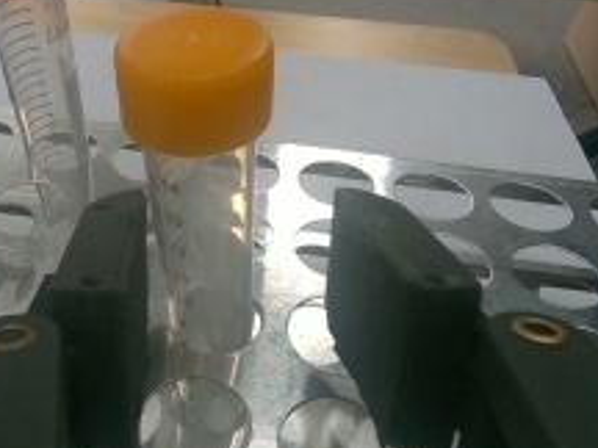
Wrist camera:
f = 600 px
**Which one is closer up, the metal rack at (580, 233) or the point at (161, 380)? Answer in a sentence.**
For the metal rack at (580, 233) versus the point at (161, 380), closer to the camera is the point at (161, 380).

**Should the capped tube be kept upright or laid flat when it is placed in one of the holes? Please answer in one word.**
Upright

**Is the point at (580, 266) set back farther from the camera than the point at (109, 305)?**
yes

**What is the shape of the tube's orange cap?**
The orange cap is cylindrical.

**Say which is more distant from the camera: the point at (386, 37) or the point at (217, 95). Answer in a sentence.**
Comparing the point at (386, 37) with the point at (217, 95), the object at greater depth is the point at (386, 37).

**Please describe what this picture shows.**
The picture shows the dark jaws of a gripper on either side of a clear tube with an orange cap, above a shiny metal rack with rows of holes, with another clear graduated tube at the left.

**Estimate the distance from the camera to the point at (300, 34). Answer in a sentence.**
From the lens, the point at (300, 34) is about 0.415 meters away.

